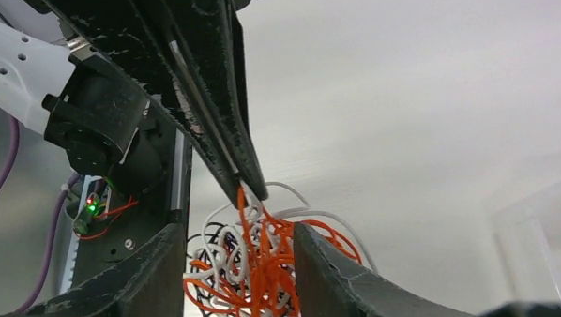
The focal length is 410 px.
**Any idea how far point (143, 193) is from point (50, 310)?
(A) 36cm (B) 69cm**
(A)

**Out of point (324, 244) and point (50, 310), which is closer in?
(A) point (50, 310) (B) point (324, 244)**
(A)

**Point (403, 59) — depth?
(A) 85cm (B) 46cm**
(B)

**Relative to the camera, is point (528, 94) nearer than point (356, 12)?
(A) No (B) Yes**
(B)

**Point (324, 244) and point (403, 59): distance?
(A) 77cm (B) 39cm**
(B)

